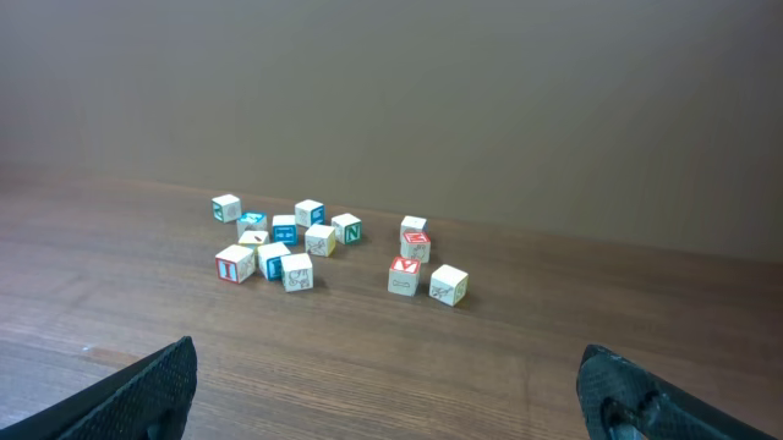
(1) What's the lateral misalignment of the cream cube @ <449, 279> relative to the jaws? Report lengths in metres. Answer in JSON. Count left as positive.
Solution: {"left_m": -0.065}
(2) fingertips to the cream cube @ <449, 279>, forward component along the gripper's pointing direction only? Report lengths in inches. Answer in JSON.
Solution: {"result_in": 11.5}
